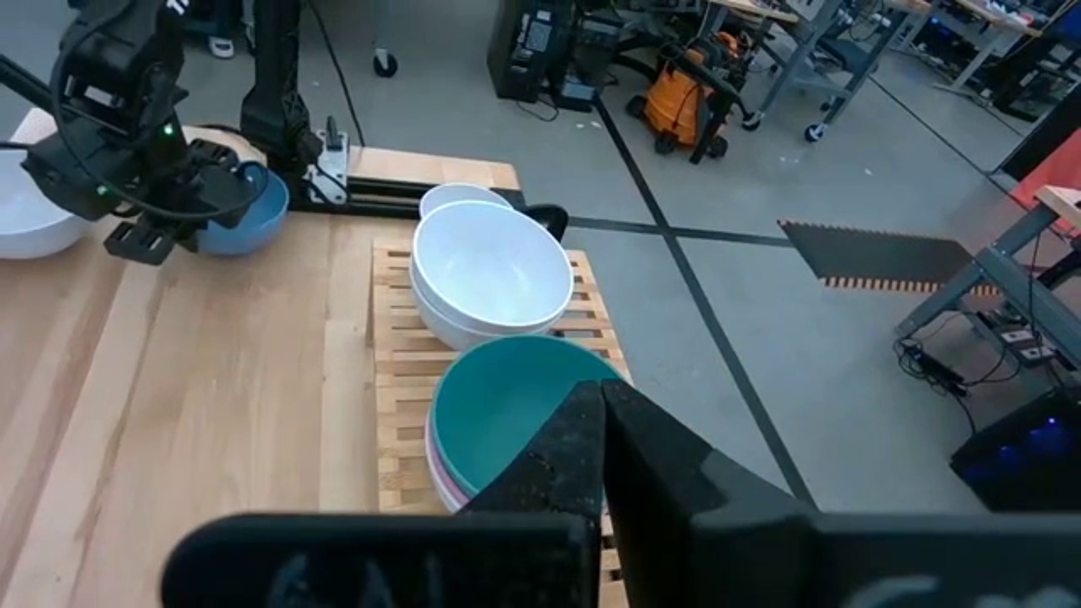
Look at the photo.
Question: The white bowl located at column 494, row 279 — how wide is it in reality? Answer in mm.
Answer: 146 millimetres

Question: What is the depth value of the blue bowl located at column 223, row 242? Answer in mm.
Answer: 670 millimetres

